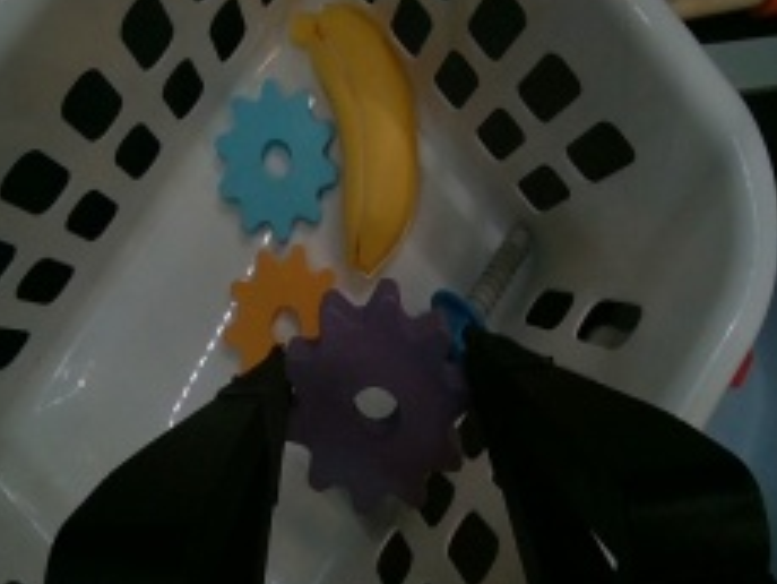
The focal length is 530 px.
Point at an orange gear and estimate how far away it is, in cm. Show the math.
Location: (276, 286)
Edge pixels: (234, 320), (329, 275)
Span in the image = sqrt((329 - 234)**2 + (320 - 275)**2) = 105 px
True span ~ 4.4 cm
Distance from the camera = focal length * true span / span in the image = 530 * 4.4 / 105 = 22.2 cm
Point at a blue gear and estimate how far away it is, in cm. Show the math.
Location: (279, 123)
Edge pixels: (225, 161), (330, 161)
Span in the image = 330 - 225 = 105 px
True span ~ 4.6 cm
Distance from the camera = focal length * true span / span in the image = 530 * 4.6 / 105 = 23.2 cm
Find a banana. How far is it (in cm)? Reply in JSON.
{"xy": [368, 89], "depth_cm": 21.9}
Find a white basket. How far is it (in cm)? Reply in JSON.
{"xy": [83, 273], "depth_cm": 21.6}
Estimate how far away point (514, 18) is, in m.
0.247
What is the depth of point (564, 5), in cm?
15.7
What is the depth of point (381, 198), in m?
0.222
